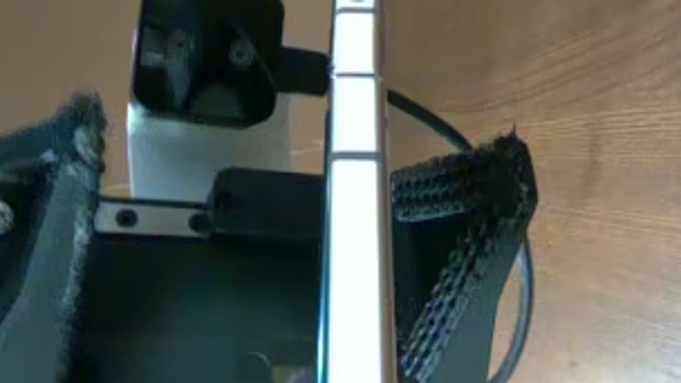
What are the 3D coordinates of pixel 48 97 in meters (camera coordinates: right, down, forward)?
(-0.358, -0.116, 0.898)

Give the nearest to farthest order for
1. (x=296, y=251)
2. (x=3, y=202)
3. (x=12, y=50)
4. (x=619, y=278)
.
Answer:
(x=3, y=202) → (x=296, y=251) → (x=619, y=278) → (x=12, y=50)

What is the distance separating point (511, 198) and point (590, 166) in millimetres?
241

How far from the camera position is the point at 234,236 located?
0.200 metres

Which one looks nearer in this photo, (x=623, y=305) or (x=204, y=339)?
(x=204, y=339)

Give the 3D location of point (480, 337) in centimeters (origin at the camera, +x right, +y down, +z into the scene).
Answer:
(3.4, 3.5, 17.6)

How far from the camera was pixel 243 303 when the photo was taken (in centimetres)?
19.5

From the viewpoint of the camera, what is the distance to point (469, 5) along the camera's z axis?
48.4cm

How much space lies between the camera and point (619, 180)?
0.346 metres

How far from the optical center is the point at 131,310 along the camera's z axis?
7.32 inches

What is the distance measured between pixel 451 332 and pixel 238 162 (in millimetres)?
90

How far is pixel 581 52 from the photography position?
0.352 m

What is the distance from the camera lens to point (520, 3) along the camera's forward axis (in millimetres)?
406

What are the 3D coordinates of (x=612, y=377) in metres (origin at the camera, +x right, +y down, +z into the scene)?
(0.149, 0.101, 0.398)

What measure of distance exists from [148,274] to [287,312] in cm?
3.8

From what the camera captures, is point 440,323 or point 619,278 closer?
point 440,323

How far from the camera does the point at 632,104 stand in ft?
1.043

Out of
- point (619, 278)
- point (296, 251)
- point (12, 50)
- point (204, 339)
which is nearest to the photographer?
point (204, 339)

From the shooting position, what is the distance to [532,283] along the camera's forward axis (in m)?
0.479

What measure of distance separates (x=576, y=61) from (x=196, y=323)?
0.251 meters

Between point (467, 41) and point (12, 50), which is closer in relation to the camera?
point (467, 41)

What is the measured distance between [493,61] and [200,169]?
0.942 ft
